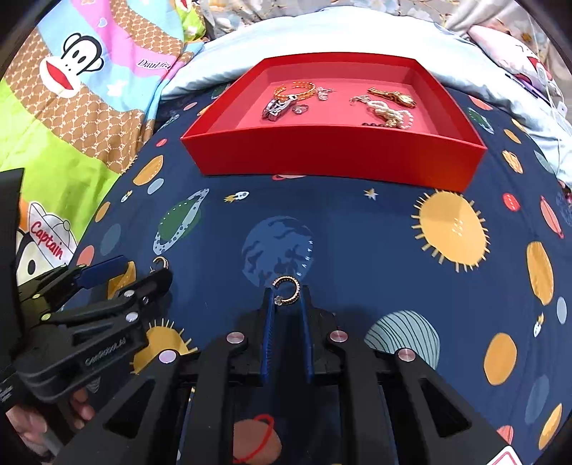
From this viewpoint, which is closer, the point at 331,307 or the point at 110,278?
the point at 331,307

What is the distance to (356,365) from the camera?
6.2 cm

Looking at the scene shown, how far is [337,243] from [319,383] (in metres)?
0.094

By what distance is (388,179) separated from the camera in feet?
0.506

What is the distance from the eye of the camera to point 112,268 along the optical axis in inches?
6.03

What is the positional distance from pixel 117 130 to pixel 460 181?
1.800ft

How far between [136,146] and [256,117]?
0.855 ft

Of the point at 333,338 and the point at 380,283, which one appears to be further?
the point at 380,283

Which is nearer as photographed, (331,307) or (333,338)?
(333,338)

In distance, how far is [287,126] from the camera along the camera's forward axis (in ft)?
0.437

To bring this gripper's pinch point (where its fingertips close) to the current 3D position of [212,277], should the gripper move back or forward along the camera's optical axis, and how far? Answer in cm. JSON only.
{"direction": "forward", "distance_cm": 2.1}

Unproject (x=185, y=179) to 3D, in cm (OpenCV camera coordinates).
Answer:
(-10.8, -6.5, 21.1)

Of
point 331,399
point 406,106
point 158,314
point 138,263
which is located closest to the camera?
point 331,399

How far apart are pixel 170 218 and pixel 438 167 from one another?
22.9cm

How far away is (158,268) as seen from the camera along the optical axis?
0.164m

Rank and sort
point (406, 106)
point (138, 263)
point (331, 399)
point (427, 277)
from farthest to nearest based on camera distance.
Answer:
point (406, 106), point (138, 263), point (427, 277), point (331, 399)

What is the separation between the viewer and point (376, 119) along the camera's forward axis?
0.661 feet

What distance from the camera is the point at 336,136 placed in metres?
0.132

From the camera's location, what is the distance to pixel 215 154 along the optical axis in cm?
17.2

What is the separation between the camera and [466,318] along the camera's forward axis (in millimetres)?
99

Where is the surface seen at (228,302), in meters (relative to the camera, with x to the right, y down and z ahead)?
(-0.038, 0.041, 0.139)

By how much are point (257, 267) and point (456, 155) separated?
160mm

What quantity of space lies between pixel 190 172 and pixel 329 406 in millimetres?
242

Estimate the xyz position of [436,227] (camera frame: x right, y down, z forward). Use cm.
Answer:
(10.6, -1.0, 13.2)

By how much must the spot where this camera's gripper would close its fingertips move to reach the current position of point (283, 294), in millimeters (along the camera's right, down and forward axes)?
(-3, -3, 5)

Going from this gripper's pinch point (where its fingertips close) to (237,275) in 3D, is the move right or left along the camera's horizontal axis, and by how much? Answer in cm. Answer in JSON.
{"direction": "left", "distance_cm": 3.5}

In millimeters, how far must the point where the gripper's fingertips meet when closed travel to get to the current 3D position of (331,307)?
26
